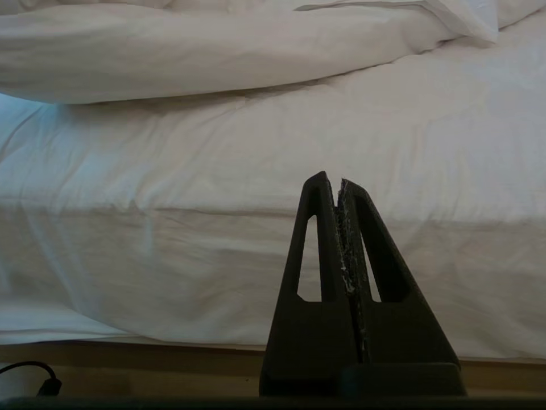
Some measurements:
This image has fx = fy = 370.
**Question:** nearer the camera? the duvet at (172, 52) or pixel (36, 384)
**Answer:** the duvet at (172, 52)

